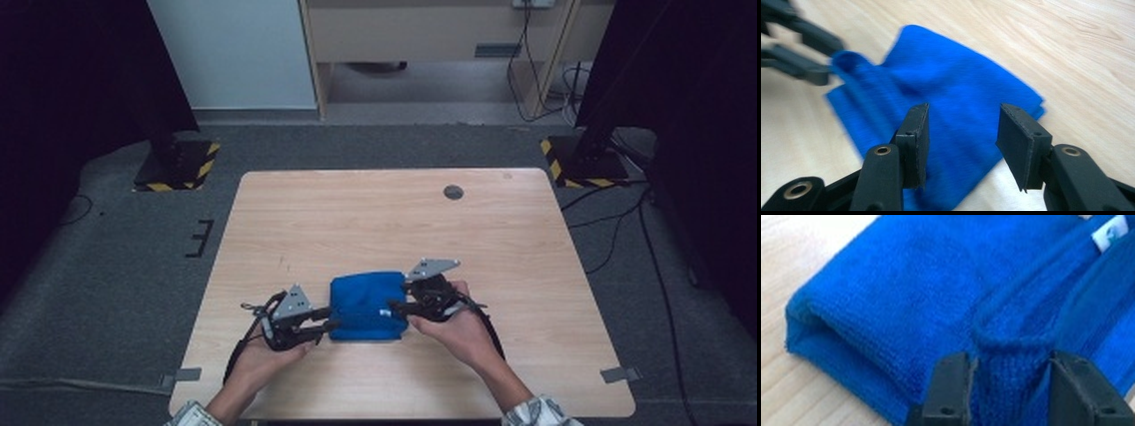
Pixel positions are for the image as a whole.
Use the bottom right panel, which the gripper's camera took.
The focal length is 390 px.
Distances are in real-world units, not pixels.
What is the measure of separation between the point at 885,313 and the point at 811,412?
0.051 m

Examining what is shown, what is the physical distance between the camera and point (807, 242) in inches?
8.58

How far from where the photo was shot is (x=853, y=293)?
0.141 meters

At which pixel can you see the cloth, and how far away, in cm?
(949, 283), 15.8 cm

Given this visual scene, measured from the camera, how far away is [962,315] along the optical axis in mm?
148

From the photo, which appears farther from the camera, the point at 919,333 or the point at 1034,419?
the point at 919,333

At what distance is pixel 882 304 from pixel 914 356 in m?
0.022

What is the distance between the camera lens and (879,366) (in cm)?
14.7

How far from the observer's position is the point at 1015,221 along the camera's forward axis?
7.78 inches

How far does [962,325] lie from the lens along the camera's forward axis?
0.142 meters

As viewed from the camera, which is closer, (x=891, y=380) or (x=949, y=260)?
(x=891, y=380)

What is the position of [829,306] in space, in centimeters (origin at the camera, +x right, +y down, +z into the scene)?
(-4.1, -0.5, 13.7)

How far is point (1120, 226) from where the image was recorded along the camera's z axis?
17.2cm

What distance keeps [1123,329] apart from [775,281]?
0.553 feet

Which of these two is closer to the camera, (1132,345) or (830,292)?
(830,292)

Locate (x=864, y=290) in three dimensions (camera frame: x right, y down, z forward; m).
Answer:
(-0.030, -0.010, 0.143)

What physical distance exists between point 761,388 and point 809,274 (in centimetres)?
6.7

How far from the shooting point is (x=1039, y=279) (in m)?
0.142
